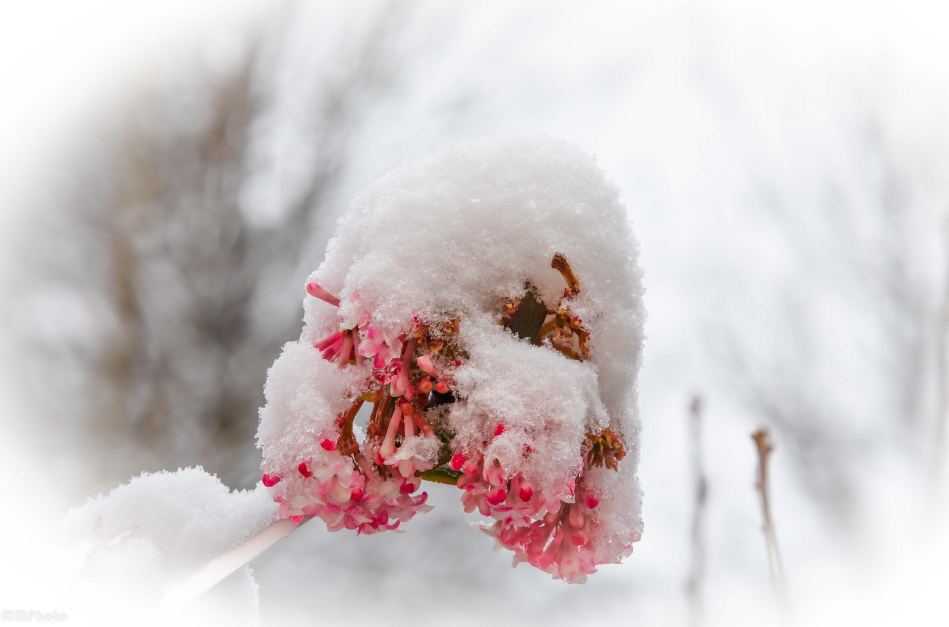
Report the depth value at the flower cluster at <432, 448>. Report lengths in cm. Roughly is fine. 10
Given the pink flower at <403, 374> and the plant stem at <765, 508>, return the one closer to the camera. pink flower
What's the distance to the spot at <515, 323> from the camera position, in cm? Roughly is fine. 11
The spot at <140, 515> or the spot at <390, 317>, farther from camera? spot at <140, 515>
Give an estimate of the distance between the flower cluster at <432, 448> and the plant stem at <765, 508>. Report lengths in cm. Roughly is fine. 10
